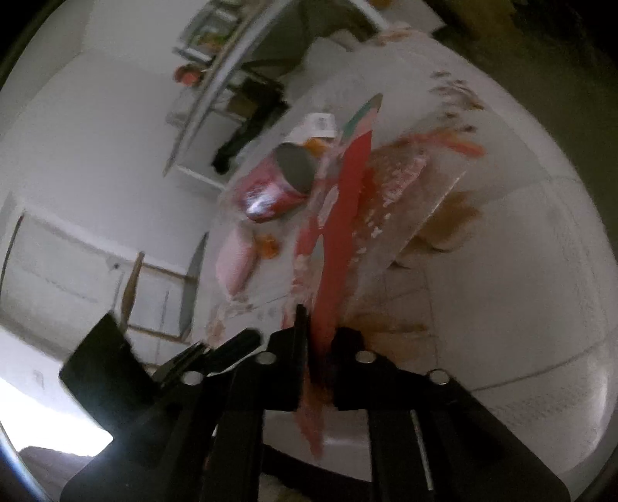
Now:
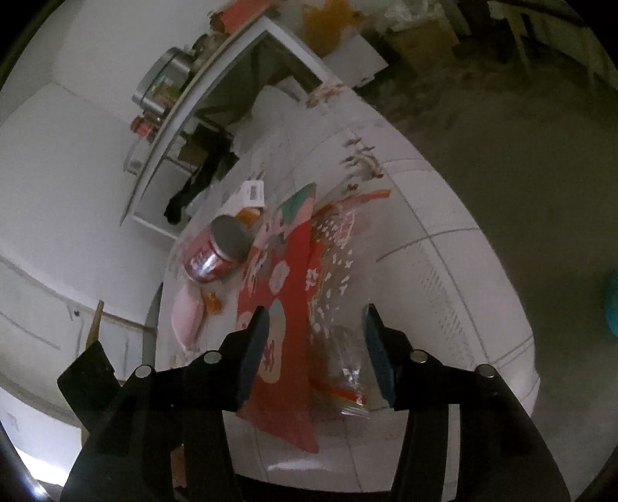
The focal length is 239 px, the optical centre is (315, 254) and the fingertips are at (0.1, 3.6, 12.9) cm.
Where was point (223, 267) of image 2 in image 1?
[285, 201]
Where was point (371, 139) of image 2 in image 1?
[459, 75]
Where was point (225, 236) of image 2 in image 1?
[290, 164]
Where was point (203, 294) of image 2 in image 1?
[256, 236]
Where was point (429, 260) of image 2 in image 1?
[552, 203]
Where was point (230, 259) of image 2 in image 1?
[294, 191]
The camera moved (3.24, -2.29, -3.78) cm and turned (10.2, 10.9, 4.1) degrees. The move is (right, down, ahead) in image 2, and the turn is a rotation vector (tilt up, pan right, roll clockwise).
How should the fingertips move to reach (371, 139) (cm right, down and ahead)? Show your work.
In image 1: (459, 75)
Lens distortion: too large to triangulate
Depth by eye ≈ 22.9 cm
Right of the camera ≈ 6.0 cm
Down from the camera ≈ -12.3 cm
Offset = (right, down, depth) − fingertips = (6.0, -12.3, 22.9) − (0.1, 3.6, 12.9) = (5.9, -15.9, 10.0) cm
If I closed now, would that point be between the fingertips? no
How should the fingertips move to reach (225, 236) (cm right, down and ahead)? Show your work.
In image 1: (290, 164)
Lens distortion: too large to triangulate
Depth by eye ≈ 26.8 cm
Right of the camera ≈ -10.7 cm
Down from the camera ≈ -2.1 cm
Offset = (right, down, depth) − fingertips = (-10.7, -2.1, 26.8) − (0.1, 3.6, 12.9) = (-10.8, -5.7, 13.9) cm
If I closed now, would that point be between the fingertips? no
